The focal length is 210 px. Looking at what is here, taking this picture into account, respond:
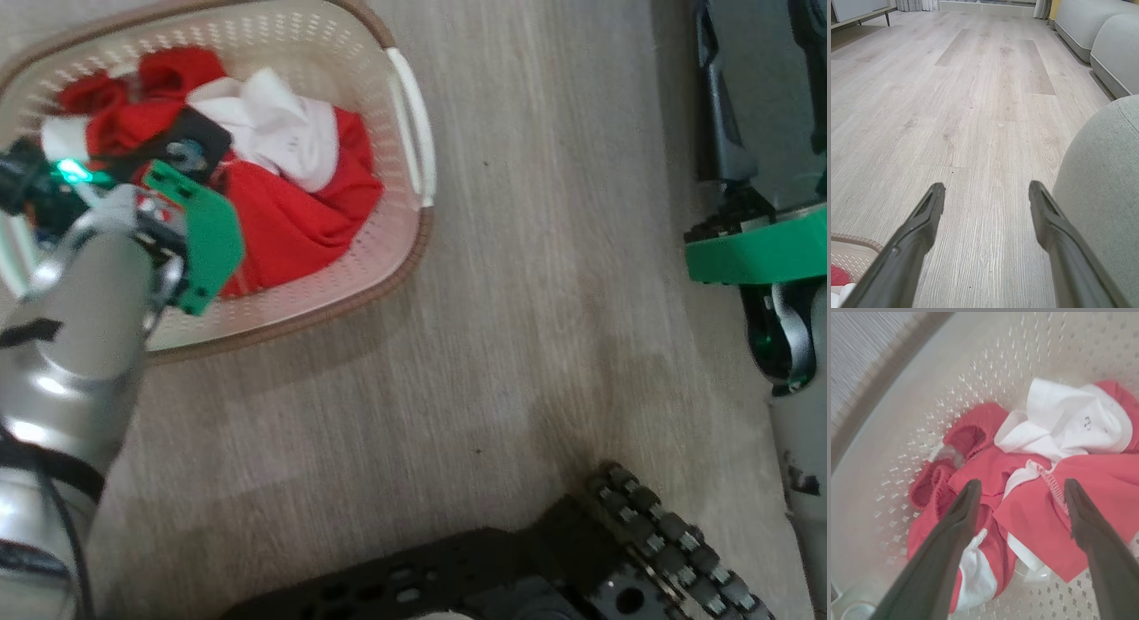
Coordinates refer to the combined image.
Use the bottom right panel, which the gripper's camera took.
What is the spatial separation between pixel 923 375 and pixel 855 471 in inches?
2.95

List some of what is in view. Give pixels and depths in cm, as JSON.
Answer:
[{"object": "clothing", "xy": [1106, 482], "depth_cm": 14.5}]

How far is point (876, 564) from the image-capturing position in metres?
0.18

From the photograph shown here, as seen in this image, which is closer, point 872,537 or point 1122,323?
point 1122,323

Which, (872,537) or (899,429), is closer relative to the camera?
(899,429)

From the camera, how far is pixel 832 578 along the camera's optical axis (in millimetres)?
158

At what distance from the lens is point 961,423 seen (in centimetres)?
20.2

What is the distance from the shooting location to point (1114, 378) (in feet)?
0.57

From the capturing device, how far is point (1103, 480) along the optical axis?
14.6 centimetres

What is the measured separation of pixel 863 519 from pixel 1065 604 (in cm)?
19.7

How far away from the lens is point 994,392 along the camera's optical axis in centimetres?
20.1

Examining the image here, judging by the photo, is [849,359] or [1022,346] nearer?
[1022,346]

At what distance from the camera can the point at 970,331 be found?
135mm

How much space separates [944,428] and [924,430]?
0.02m

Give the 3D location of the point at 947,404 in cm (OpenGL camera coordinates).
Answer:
(-3.0, 5.0, -17.6)

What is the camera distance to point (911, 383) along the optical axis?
13.8cm

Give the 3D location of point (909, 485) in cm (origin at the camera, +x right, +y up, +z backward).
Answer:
(-6.8, -1.7, -20.9)

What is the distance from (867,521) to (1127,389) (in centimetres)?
24.9
